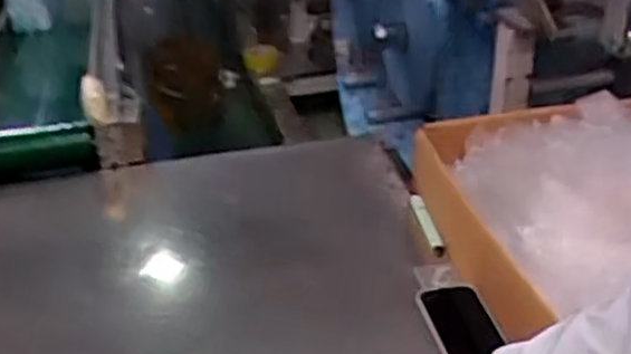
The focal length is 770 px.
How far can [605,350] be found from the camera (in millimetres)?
436

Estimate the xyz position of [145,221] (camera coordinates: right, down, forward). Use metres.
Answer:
(-0.287, 0.076, 1.305)

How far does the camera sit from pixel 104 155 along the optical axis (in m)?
1.263

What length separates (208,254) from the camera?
1.314 m

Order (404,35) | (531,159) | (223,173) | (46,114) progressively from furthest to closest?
(404,35) → (46,114) → (223,173) → (531,159)

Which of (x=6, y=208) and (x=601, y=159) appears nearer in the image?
(x=601, y=159)

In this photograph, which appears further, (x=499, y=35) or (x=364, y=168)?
(x=499, y=35)

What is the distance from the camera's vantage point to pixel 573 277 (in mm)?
916

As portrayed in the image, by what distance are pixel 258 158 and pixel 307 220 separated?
160 millimetres

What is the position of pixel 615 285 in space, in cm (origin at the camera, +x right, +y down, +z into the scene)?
(35.0, 12.6, 90.6)

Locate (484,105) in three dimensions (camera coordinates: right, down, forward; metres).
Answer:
(0.419, -0.177, 1.930)

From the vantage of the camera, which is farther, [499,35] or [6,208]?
[499,35]

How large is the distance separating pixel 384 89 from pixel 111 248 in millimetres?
1735

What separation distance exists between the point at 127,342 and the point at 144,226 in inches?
9.61

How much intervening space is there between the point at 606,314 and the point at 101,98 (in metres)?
0.968

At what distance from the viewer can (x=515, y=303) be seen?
1277 mm

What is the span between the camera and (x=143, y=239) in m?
1.314

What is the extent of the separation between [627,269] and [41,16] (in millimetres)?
1620

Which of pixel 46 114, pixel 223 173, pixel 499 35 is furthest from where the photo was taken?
pixel 46 114

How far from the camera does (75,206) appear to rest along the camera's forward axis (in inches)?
50.73

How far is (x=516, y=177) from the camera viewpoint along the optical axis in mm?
1098

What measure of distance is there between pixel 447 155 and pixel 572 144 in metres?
0.184

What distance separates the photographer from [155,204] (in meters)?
1.293
